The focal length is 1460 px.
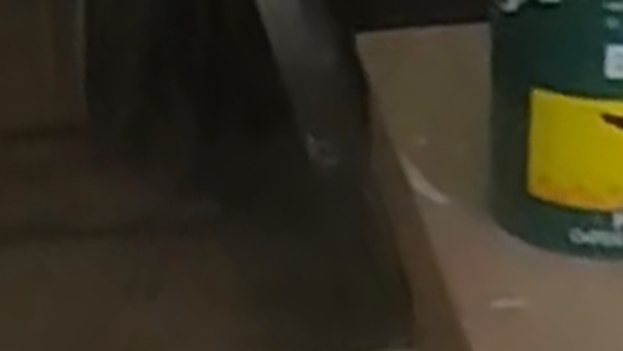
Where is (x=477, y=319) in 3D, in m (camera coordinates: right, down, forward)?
(0.104, 0.089, 0.906)

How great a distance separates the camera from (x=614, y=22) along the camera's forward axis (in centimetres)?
90.0

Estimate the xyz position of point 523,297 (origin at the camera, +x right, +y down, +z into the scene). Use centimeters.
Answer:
(13.8, 7.9, 94.5)

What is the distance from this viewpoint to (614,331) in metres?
0.91

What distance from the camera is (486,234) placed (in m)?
1.00

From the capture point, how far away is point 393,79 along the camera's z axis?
119.0 cm

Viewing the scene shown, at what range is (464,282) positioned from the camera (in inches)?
37.09

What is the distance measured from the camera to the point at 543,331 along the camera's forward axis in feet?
2.98

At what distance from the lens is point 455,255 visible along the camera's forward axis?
972 mm

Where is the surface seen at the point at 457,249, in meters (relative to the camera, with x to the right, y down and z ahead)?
(0.098, 0.050, 0.978)

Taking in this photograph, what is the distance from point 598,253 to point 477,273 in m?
0.09

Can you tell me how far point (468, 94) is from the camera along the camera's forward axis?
1.13m

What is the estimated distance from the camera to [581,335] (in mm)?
904
